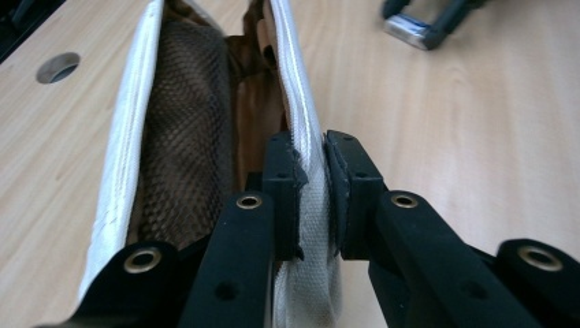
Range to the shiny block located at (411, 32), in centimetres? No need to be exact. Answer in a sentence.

Relative to the camera, the shiny block located at (411, 32) sits at a depth of 25 centimetres.

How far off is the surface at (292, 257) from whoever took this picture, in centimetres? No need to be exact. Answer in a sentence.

In camera coordinates, the surface at (292, 257) has a depth of 9 centimetres.

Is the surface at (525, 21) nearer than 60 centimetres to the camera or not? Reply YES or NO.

YES

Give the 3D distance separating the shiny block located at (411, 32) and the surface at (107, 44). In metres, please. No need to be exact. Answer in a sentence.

The segment joining the shiny block located at (411, 32) and the surface at (107, 44) has a length of 0.32 metres.

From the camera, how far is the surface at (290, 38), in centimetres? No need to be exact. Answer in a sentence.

The estimated depth of the surface at (290, 38) from the camera is 13 centimetres.

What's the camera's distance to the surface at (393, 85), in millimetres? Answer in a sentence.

The surface at (393, 85) is at a depth of 241 millimetres.

